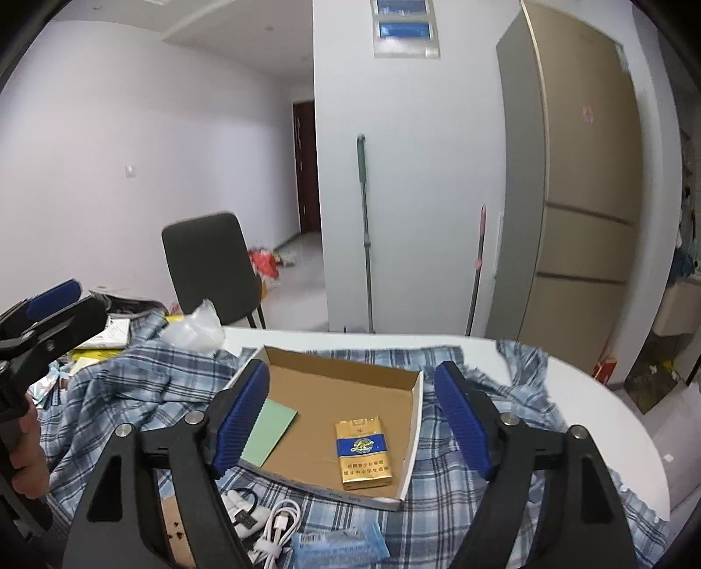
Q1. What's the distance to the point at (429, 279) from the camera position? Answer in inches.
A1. 54.4 in.

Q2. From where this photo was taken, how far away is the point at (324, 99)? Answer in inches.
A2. 43.3 in.

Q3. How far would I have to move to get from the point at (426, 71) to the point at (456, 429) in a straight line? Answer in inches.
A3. 56.8 in.

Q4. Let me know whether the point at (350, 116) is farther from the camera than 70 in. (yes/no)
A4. No.

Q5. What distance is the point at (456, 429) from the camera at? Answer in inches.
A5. 3.5 in.

